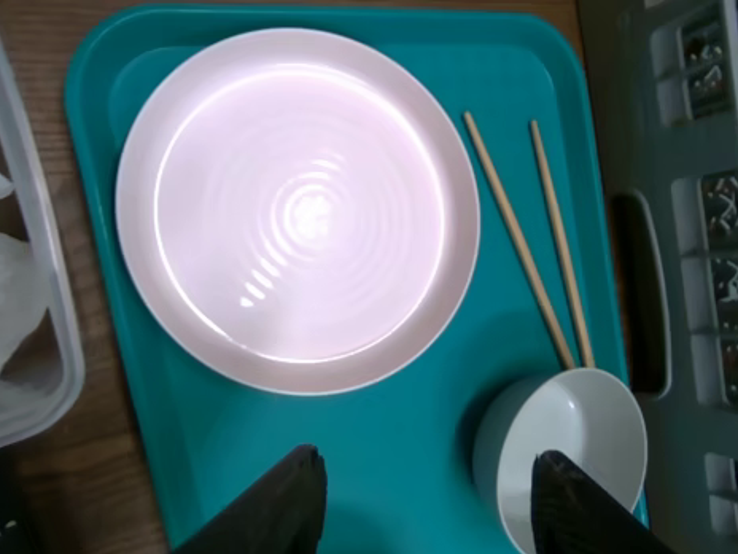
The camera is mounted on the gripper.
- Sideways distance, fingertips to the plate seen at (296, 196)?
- 7.1cm to the left
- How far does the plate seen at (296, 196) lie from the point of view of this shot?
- 27.6cm
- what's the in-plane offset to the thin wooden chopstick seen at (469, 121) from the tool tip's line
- 2.5cm to the right, then 2.3cm up
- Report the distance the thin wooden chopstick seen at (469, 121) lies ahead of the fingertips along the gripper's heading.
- 27.0cm
